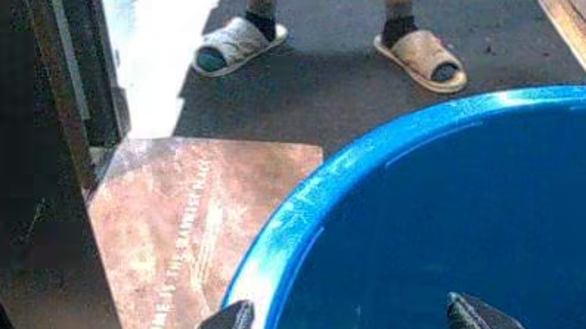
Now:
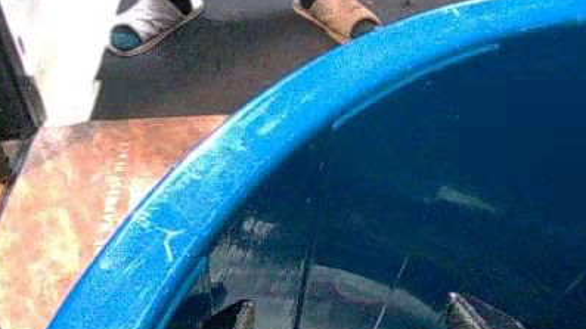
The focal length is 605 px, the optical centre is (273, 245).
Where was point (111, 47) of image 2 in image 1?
[196, 67]
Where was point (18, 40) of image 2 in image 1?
[115, 53]
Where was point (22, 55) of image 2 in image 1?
[117, 67]
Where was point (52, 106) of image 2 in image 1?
[136, 119]
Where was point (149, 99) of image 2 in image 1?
[231, 121]
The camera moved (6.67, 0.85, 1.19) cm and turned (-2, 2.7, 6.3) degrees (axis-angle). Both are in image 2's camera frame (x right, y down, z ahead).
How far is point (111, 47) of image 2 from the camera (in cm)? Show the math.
Match in image 1: (196, 67)
Lens distortion: small
Without the rotation = (196, 67) rotated by (2, -2.7, -6.3) degrees = (145, 54)
Disparity in x = 145 - 111 = 34 px
Pixels from centre = 145 - 273 = -128 px
Depth = (focal length × move right - pixels from centre × move ahead) / disparity = (605 × 6.67 - (-128) × 1.19) / 34 = (4035.35 - (-152.32)) / 34 = 4187.67 / 34 = 123.2 cm
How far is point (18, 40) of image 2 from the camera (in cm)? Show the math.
Match in image 1: (115, 53)
Lens distortion: small
Without the rotation = (115, 53) rotated by (2, -2.7, -6.3) degrees = (60, 47)
Disparity in x = 60 - 18 = 42 px
Pixels from centre = 60 - 273 = -213 px
Depth = (focal length × move right - pixels from centre × move ahead) / disparity = (605 × 6.67 - (-213) × 1.19) / 42 = (4035.35 - (-253.47)) / 42 = 4288.82 / 42 = 102.1 cm
